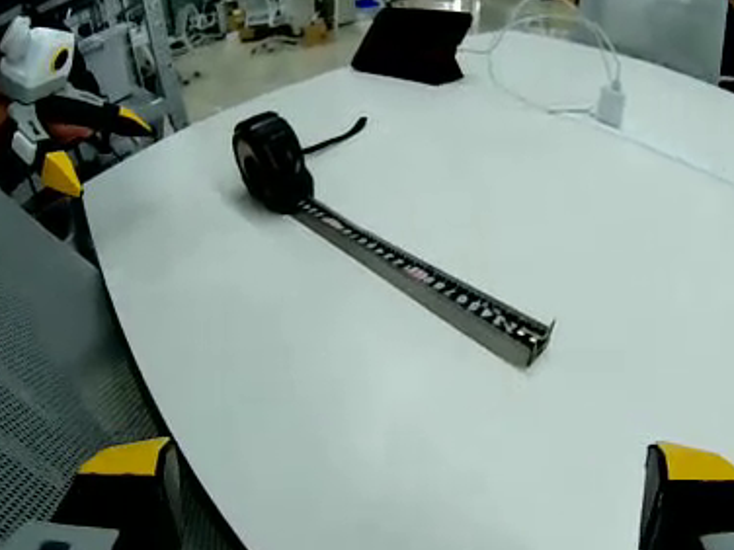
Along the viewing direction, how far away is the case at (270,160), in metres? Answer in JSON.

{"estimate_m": 0.352}

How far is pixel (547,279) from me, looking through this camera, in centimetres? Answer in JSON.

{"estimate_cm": 28.1}

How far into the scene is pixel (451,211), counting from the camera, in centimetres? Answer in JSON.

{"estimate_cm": 35.3}

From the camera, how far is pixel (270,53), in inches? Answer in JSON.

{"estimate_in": 154.6}

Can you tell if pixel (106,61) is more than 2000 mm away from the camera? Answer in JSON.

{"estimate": false}

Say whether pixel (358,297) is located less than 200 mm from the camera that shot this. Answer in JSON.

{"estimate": false}

